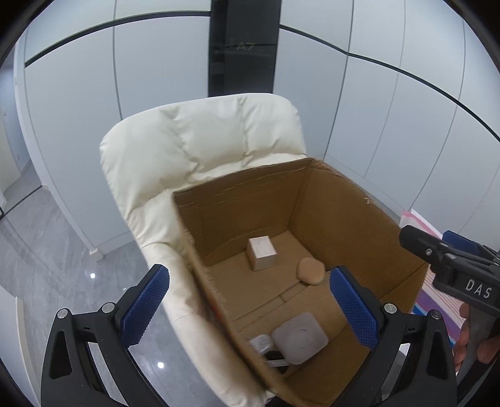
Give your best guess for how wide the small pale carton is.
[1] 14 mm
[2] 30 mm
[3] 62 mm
[3] 62 mm
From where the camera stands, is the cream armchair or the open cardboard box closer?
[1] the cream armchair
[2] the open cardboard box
[2] the open cardboard box
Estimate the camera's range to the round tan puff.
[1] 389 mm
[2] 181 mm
[1] 389 mm
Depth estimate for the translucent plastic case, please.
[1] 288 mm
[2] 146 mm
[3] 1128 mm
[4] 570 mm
[1] 288 mm
